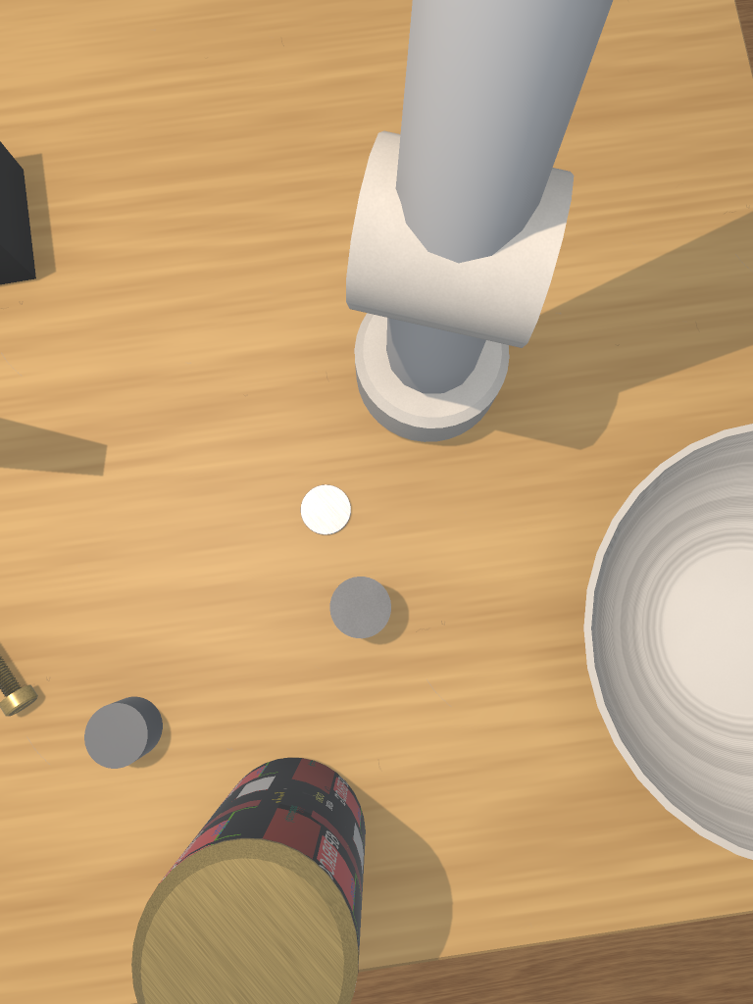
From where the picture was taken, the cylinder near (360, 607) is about 12.2 inches away.
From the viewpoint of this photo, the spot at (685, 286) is 14.2 inches away.
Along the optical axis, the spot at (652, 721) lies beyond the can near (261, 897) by 4.2 inches.
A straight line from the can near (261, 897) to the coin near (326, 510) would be 6.9 inches long.
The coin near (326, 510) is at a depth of 13.5 inches.
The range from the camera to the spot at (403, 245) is 8.0 inches.
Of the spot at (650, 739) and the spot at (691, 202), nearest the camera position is the spot at (650, 739).
